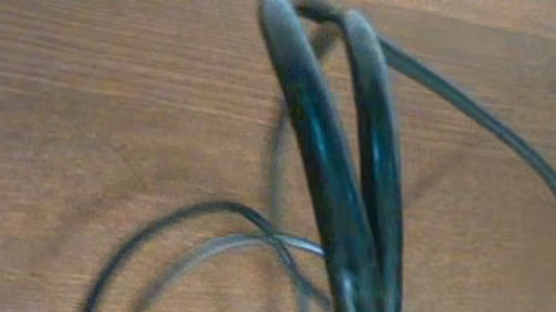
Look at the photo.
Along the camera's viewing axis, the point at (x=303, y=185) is 0.384 m out.
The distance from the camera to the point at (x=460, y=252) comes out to 0.381 m.
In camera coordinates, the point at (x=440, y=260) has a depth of 0.377 m.
